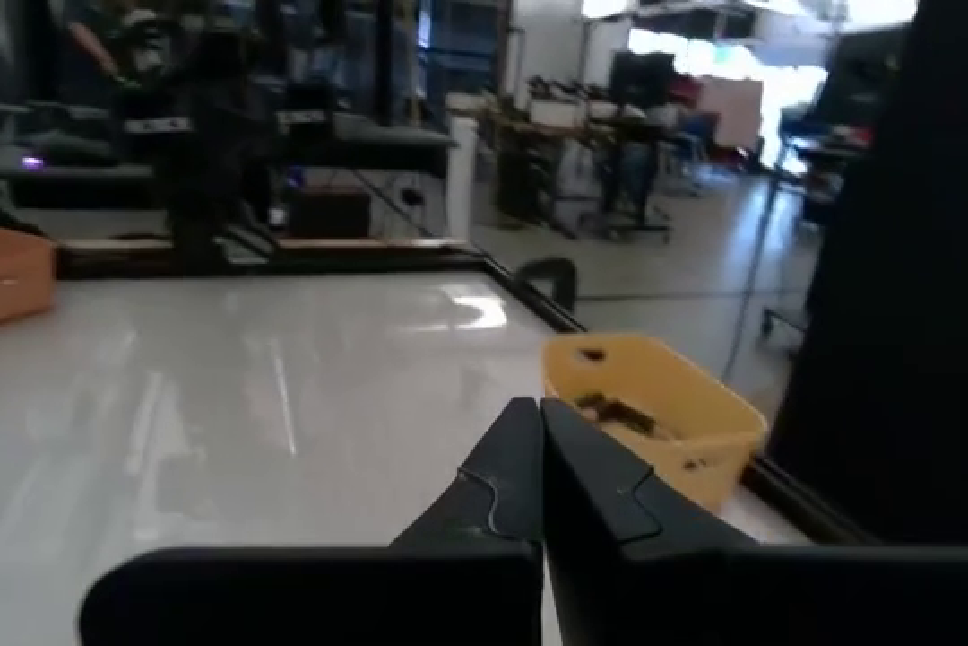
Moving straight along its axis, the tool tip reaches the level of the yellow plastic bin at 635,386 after 340 millimetres.
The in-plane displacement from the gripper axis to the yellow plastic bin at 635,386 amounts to 119 millimetres right and 162 millimetres down.
